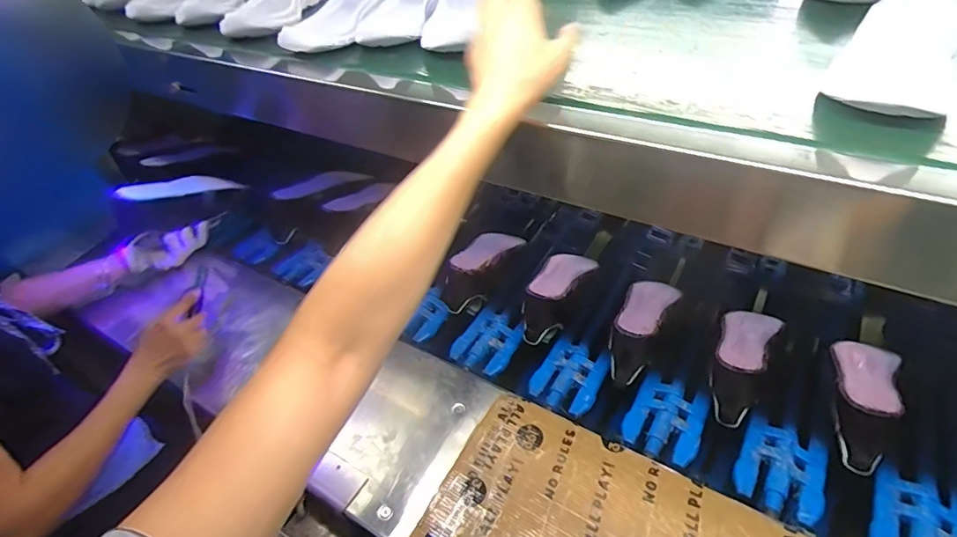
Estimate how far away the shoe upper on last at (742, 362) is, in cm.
66.3
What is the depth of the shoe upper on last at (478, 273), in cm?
86.7
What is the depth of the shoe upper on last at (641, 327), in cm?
73.0
